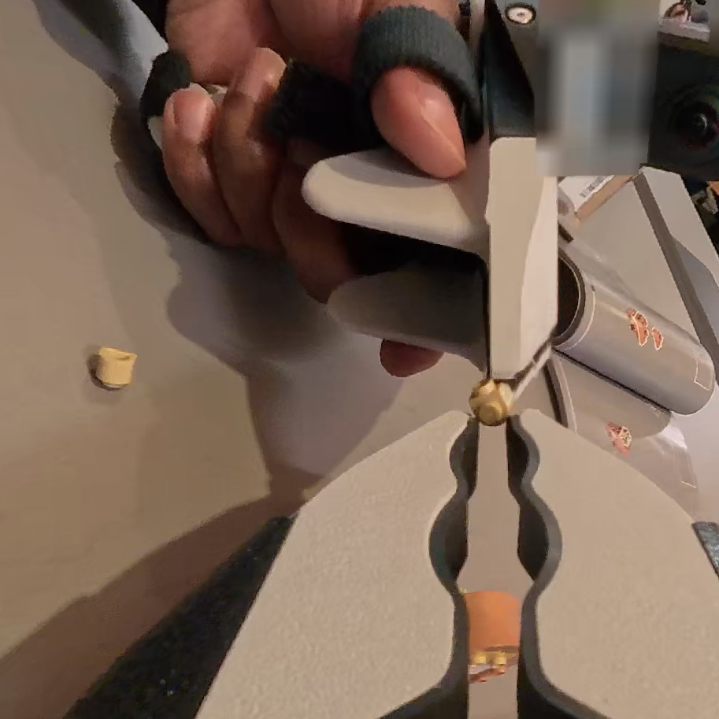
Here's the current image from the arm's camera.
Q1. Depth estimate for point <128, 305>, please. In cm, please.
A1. 20.4cm.

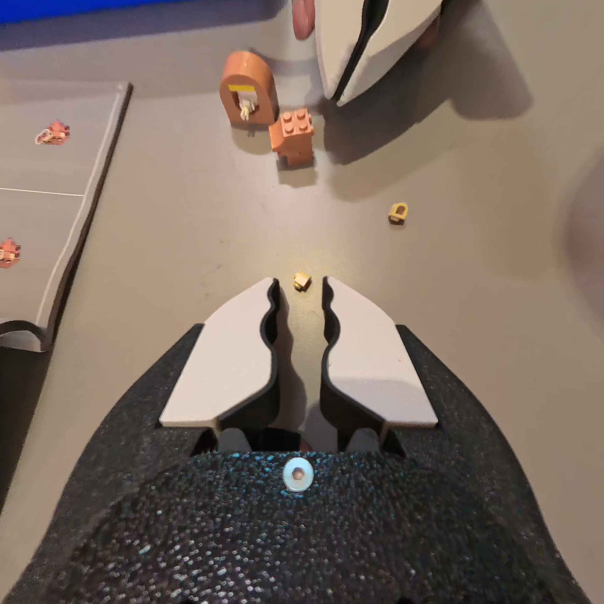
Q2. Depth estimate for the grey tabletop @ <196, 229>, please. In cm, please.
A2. 16.2cm.

